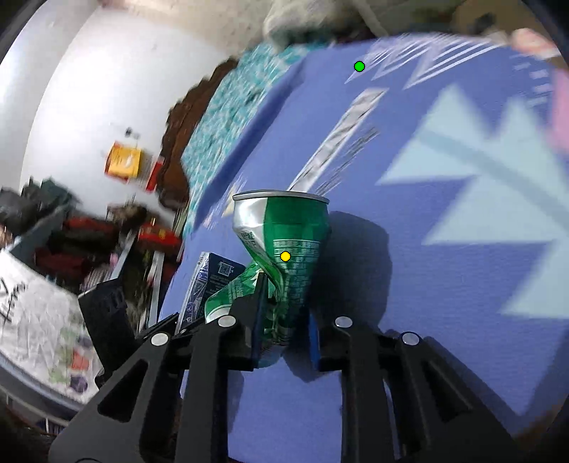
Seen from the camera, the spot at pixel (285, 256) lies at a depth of 0.10 metres.
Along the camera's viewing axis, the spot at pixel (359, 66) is 0.20 metres out.
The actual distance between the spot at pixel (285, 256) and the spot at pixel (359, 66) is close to 0.25 metres.
